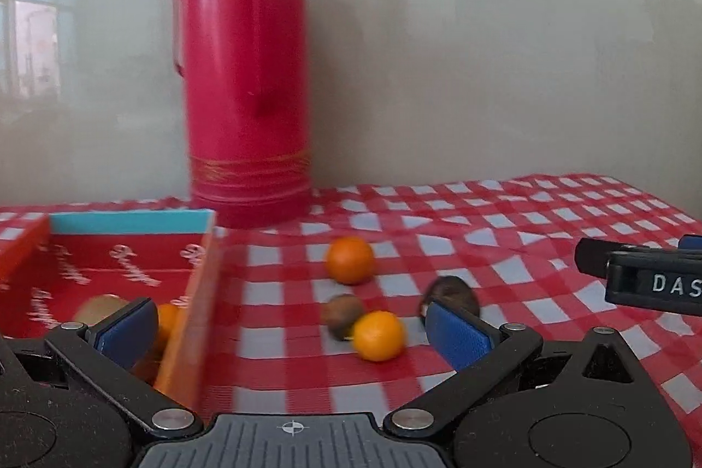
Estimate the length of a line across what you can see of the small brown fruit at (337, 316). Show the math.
True size ≈ 2.9 cm
Endpoints: (328, 331), (352, 294)
Size in the image = √((352 − 328)² + (331 − 294)²) = 44 px
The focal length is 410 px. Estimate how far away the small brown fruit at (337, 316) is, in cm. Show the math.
Depth = focal length × true size ÷ size in the image = 410 × 2.9 ÷ 44 = 27.0 cm
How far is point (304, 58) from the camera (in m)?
0.430
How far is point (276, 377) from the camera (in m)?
0.230
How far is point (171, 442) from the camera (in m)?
0.055
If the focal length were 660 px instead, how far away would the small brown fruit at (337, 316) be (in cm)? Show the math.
Depth = focal length × true size ÷ size in the image = 660 × 2.9 ÷ 44 = 43.5 cm
